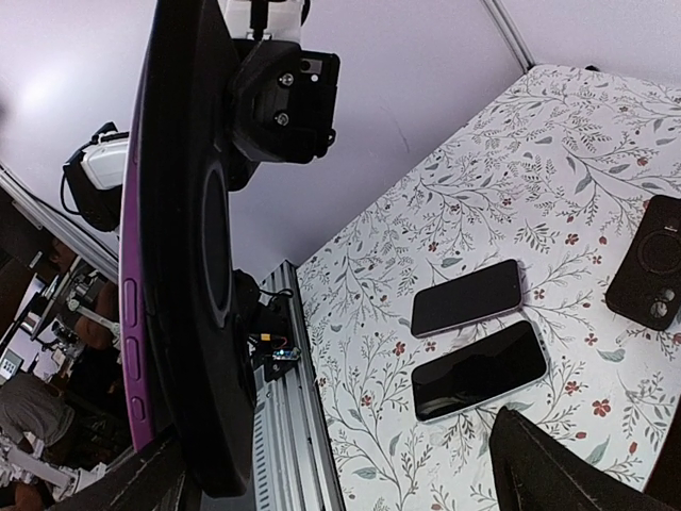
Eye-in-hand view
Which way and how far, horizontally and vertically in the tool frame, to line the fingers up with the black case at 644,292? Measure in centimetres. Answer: right 27.7 centimetres, down 5.2 centimetres
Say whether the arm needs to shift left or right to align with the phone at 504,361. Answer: right
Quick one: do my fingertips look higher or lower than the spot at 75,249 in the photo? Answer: lower
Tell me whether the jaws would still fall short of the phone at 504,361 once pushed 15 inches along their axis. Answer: nope
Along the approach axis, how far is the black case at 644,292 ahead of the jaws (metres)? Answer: roughly 0.150 metres
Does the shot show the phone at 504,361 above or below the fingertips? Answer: above
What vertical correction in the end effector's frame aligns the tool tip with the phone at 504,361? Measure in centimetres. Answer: down 14.7 centimetres
